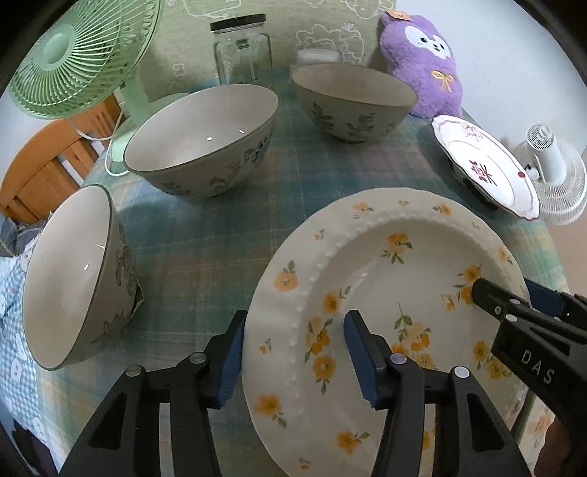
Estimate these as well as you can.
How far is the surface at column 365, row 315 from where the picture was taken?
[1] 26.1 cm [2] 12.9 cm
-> 2
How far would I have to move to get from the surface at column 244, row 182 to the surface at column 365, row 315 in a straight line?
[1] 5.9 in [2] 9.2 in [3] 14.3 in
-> 1
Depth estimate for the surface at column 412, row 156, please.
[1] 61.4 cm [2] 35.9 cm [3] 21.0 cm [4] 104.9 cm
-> 3
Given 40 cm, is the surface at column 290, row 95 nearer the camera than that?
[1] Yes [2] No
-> 1
